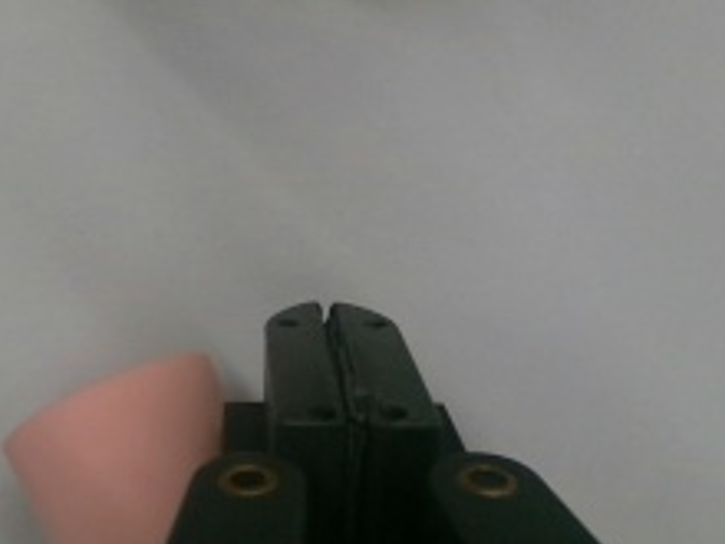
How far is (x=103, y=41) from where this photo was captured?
13.1 centimetres

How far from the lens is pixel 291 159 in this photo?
13.6 cm

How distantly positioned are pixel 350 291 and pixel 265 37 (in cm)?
5.4

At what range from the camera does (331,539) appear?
0.072 metres

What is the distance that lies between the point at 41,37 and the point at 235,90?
0.120 ft

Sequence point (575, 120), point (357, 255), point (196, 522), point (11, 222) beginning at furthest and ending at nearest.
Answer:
point (575, 120), point (357, 255), point (11, 222), point (196, 522)

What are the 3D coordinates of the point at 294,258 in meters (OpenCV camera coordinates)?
(-0.012, -0.002, 0.129)

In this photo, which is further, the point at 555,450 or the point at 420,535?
the point at 555,450

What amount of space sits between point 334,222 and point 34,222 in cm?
5.3

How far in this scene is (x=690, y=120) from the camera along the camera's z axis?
17.4cm

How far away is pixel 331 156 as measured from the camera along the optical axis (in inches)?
5.46

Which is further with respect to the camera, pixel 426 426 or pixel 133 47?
pixel 133 47

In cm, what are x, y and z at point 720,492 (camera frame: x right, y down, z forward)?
(6.6, 4.2, 14.2)

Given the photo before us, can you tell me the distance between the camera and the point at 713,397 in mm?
149

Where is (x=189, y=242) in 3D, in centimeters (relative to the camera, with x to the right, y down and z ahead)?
(-3.0, -0.5, 12.3)

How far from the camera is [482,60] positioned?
16.0 centimetres

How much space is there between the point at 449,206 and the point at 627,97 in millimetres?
55

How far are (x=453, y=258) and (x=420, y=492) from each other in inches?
2.86

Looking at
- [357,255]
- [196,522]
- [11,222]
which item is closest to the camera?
[196,522]

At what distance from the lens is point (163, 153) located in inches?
5.00

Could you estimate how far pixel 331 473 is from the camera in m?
0.072

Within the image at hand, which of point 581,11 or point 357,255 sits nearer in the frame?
point 357,255

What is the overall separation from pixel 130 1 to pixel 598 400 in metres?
0.117
